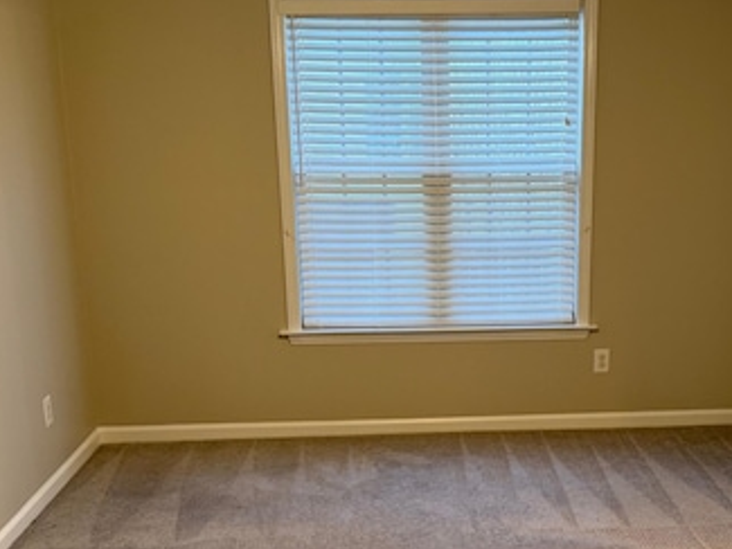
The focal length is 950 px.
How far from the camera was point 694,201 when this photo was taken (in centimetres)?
437

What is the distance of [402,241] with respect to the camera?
4.49 m

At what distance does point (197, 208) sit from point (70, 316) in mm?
730

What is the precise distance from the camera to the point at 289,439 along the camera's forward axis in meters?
4.59

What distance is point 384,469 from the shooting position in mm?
4126

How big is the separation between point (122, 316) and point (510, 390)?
186 cm

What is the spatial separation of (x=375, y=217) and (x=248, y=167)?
1.98 feet

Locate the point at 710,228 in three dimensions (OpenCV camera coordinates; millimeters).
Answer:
(1639, -226, 4384)

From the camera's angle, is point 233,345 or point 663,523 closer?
point 663,523

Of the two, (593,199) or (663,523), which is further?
(593,199)

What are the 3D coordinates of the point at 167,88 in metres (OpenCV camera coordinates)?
(-0.85, -0.80, 4.40)

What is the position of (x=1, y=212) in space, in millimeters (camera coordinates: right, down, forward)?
(-1310, -212, 3680)

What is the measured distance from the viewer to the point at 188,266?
4514 mm

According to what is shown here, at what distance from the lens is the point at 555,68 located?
4.34 m

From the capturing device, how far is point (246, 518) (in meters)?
3.65

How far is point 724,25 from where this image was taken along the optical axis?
4.26 metres

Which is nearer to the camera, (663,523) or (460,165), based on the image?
(663,523)

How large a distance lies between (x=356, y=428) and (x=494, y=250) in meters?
1.09

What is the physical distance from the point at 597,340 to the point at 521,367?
1.30ft

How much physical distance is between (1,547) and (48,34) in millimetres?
2147

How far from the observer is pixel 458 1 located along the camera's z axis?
4291 mm
